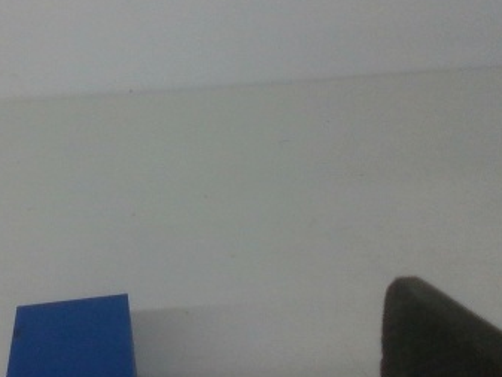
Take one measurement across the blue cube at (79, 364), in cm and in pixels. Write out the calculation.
Actual size ≈ 5.2 cm
Opposite edges: (7, 370), (135, 361)
Size in pixels = √((135 − 7)² + (370 − 361)²) = 128 px
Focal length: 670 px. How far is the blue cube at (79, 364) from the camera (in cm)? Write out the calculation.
Distance from the camera = focal length × actual size / size in pixels = 670 × 5.2 / 128 = 27.2 cm
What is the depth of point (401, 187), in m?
0.474
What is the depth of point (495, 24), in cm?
62.1
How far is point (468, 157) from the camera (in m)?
0.503
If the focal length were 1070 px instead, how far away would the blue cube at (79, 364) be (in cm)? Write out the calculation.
Distance from the camera = focal length × actual size / size in pixels = 1070 × 5.2 / 128 = 43.5 cm
